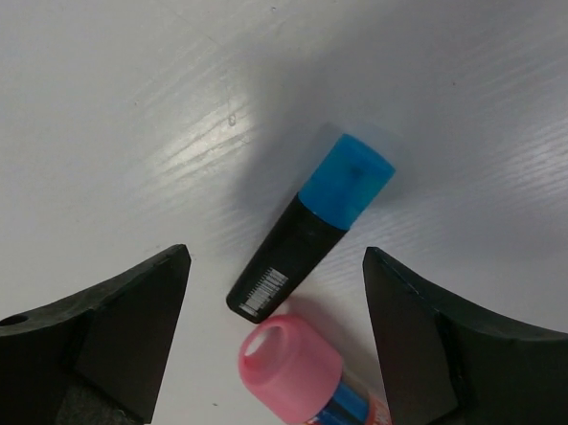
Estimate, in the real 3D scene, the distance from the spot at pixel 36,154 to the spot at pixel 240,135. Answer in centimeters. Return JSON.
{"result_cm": 10.5}
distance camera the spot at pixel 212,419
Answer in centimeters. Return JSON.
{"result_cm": 24.7}
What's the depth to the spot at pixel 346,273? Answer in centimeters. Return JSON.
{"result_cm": 18.3}
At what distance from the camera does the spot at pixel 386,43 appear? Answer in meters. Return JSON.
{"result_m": 0.138}
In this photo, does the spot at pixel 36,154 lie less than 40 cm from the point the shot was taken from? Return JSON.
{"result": true}
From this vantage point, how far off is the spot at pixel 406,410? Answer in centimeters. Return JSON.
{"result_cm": 9.7}
